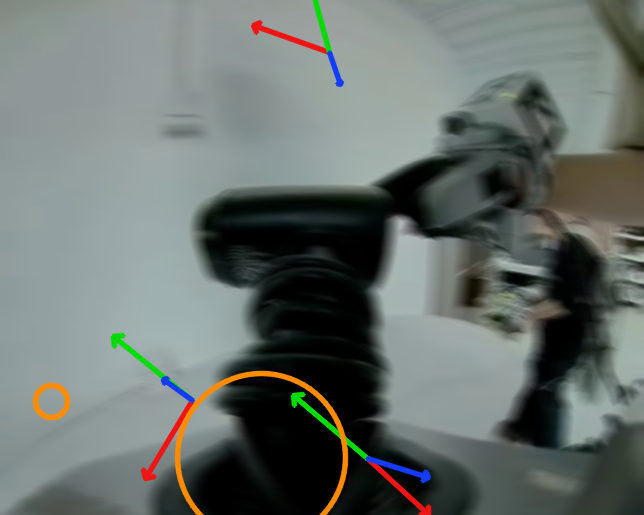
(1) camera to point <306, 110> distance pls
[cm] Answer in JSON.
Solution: {"estimate_cm": 56.3}
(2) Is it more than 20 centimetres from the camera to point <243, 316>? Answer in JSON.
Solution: {"estimate": true}
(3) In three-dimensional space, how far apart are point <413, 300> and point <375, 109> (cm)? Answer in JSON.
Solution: {"estimate_cm": 77.1}
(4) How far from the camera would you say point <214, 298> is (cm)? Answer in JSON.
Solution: {"estimate_cm": 44.6}
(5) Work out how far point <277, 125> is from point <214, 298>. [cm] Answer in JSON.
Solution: {"estimate_cm": 44.7}
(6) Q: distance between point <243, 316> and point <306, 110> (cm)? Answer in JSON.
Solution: {"estimate_cm": 56.7}
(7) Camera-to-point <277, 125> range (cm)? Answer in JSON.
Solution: {"estimate_cm": 51.6}
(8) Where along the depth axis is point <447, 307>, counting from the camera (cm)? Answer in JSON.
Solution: {"estimate_cm": 105.6}
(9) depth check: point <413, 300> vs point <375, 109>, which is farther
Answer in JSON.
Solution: {"estimate": "point <413, 300>"}
